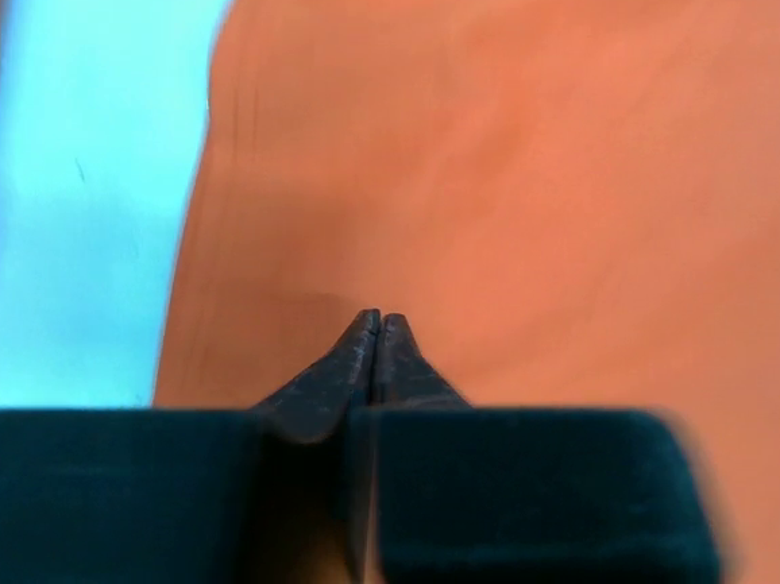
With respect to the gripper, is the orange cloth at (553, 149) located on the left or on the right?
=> Hmm, right.
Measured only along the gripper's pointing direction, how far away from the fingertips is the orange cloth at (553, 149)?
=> That'd be 8 centimeters.
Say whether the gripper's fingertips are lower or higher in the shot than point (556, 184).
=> The gripper's fingertips are lower in the shot.
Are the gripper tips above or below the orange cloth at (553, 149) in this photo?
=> In the photo, the gripper tips are below the orange cloth at (553, 149).
